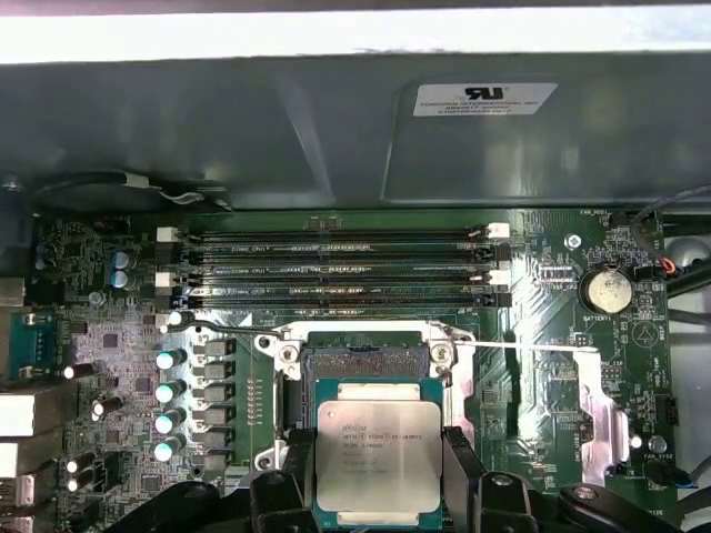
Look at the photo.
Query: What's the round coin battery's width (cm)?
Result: Measured across, the round coin battery comes to 2.4 centimeters.
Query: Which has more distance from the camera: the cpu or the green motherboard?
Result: When the green motherboard and the cpu are compared by camera distance, the farther is the green motherboard.
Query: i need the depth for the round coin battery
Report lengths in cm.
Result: From the viewpoint of this photo, the round coin battery is 20.1 centimeters away.
